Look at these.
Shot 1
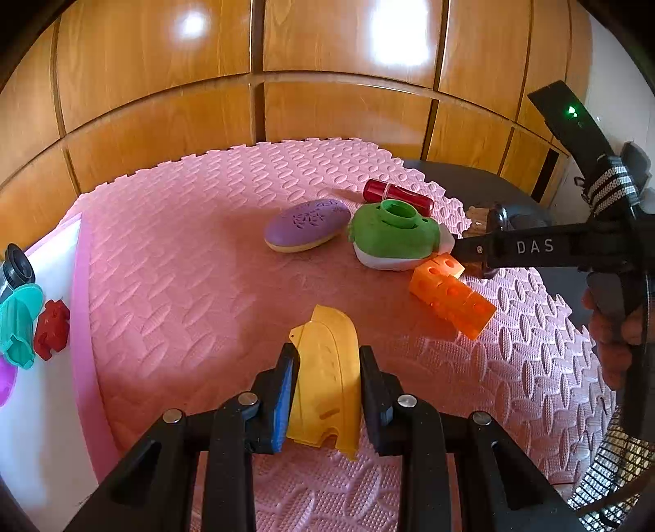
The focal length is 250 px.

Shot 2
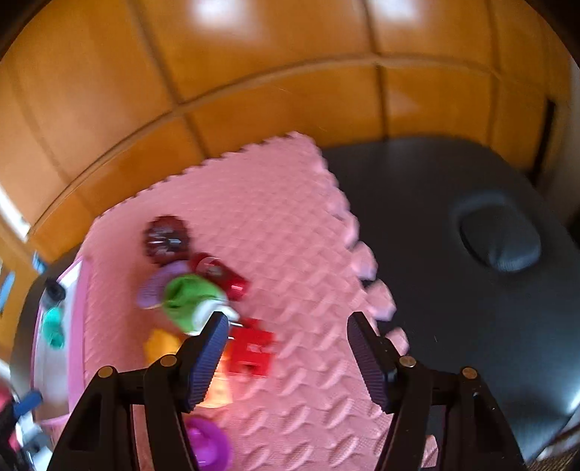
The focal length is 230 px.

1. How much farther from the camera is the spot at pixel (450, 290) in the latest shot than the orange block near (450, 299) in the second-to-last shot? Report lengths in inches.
1.9 inches.
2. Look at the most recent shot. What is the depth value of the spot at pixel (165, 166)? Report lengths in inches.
17.1 inches.
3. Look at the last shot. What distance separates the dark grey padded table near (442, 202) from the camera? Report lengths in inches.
10.6 inches.
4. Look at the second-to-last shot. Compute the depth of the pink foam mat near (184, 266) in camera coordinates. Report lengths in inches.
6.7 inches.
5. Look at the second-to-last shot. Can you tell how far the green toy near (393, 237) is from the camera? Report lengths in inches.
6.2 inches.
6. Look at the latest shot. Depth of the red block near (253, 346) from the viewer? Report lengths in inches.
6.1 inches.
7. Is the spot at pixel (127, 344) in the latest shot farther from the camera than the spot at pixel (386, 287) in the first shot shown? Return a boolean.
True
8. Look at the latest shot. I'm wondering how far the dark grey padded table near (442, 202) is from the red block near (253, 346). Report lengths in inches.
11.7 inches.
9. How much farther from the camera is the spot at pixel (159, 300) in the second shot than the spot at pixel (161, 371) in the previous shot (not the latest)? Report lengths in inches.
3.7 inches.
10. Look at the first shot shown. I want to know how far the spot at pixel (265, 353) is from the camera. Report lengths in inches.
5.1 inches.
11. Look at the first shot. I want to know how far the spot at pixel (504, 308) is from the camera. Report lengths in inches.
6.4 inches.
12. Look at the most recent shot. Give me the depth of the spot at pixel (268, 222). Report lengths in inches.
10.8 inches.
